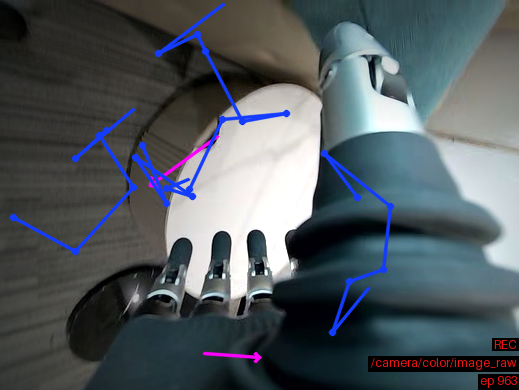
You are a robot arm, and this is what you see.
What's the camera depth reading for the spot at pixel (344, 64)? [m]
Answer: 0.082 m.
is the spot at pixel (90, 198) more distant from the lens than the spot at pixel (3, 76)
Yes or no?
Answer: yes
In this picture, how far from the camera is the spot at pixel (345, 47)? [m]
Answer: 0.087 m from the camera.
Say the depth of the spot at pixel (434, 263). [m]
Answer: Approximately 0.043 m.
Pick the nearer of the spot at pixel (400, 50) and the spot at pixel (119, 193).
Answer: Looks like the spot at pixel (400, 50).
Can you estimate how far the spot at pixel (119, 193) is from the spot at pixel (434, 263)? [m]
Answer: I'd say 0.778 m.
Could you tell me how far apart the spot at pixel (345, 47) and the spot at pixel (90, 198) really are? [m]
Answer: ~0.745 m
